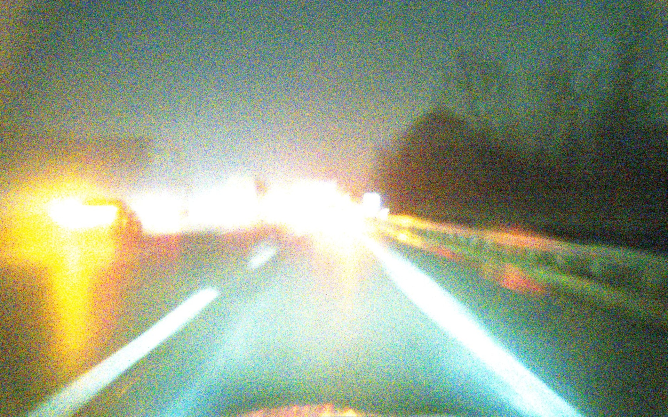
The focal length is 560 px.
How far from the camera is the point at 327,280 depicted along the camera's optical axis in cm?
1151

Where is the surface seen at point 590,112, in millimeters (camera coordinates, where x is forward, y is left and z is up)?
(22984, -10272, 3615)

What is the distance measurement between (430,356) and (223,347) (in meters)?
2.21

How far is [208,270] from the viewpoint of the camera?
12.9m

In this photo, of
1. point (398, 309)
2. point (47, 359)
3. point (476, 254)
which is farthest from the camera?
point (476, 254)

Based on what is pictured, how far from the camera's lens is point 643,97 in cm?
1726

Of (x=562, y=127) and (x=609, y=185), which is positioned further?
(x=562, y=127)

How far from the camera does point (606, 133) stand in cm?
1744

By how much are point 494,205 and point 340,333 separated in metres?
24.8

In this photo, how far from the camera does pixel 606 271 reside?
41.2 feet

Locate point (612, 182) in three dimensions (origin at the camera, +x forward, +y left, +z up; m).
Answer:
(16.69, -8.12, 0.62)

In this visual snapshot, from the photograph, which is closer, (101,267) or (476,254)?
(101,267)

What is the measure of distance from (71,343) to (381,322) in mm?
3690

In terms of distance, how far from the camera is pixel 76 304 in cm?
854

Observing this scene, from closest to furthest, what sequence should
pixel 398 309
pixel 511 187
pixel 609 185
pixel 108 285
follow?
pixel 398 309 → pixel 108 285 → pixel 609 185 → pixel 511 187

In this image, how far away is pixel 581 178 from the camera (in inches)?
774

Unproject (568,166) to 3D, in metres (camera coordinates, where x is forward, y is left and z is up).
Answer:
(21.10, -8.60, 1.38)

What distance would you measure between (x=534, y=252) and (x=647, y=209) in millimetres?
3268

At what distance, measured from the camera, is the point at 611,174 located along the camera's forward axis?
56.2 feet

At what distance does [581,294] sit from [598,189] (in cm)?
768

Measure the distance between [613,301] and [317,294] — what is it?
16.6 feet

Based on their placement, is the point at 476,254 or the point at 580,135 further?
the point at 580,135

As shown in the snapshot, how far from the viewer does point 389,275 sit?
12416 mm
